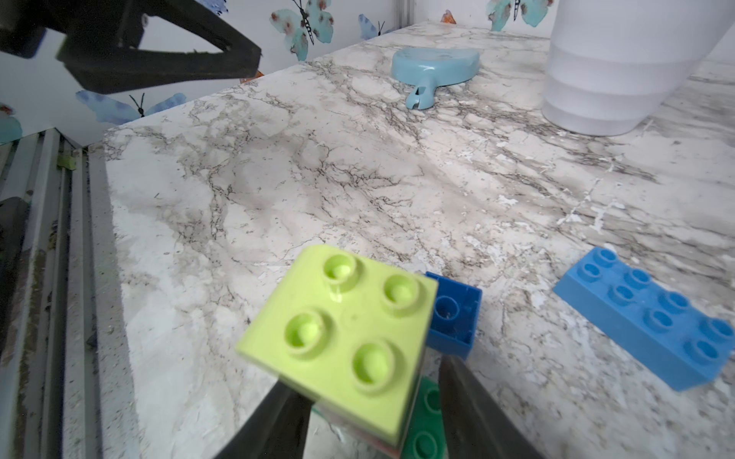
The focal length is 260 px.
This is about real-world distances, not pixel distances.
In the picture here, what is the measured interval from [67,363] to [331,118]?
319mm

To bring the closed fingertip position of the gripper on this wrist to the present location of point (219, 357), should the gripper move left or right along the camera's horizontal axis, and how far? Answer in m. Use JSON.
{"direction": "left", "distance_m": 0.090}

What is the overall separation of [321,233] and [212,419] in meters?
0.12

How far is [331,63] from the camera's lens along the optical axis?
1.596ft

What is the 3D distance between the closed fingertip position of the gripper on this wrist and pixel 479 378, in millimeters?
73

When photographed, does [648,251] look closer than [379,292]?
No

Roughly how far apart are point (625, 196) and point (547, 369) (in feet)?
0.54

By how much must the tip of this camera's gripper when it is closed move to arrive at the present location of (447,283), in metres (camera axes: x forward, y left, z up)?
(0.051, -0.044, 0.021)

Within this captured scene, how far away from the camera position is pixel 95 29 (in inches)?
4.14

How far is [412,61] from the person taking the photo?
0.38 m

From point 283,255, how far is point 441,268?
0.389 ft

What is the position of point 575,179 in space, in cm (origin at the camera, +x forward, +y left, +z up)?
(22.5, -18.0, 3.9)

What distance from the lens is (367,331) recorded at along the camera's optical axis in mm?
57

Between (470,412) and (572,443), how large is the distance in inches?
3.53

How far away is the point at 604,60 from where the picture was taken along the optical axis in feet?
0.72

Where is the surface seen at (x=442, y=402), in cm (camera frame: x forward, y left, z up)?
(9.3, -2.7, -5.9)

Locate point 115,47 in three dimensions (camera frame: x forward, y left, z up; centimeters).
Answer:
(10.8, 10.7, 7.1)

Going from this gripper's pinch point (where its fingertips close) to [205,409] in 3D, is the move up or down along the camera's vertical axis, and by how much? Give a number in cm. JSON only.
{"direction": "down", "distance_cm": 4.0}

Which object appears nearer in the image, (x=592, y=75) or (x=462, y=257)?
(x=462, y=257)

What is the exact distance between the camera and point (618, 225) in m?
0.19

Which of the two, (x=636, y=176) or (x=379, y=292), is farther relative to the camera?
(x=636, y=176)

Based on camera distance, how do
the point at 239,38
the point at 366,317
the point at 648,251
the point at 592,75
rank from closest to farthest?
the point at 366,317 < the point at 239,38 < the point at 648,251 < the point at 592,75

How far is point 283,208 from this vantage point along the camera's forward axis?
234 millimetres

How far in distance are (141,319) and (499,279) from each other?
24.3 cm

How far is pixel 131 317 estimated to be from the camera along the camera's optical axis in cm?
17.7

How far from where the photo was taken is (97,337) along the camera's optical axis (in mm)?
190

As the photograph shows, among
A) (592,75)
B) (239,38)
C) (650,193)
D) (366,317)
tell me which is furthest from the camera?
(592,75)
